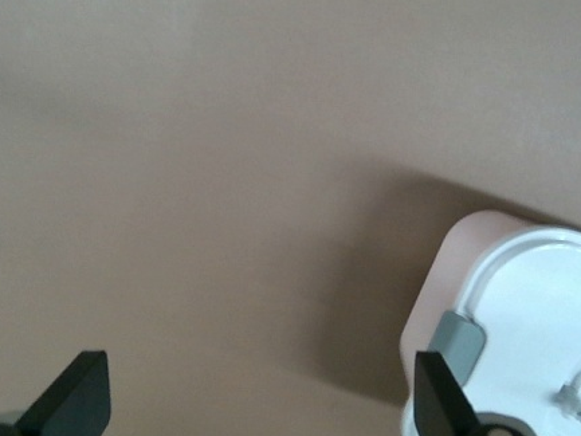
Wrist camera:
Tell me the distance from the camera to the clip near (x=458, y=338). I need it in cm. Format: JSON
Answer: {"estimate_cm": 39.7}
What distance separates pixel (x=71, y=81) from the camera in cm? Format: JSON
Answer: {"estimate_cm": 49.4}
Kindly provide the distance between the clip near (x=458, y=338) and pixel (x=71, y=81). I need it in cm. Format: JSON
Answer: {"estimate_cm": 41.6}
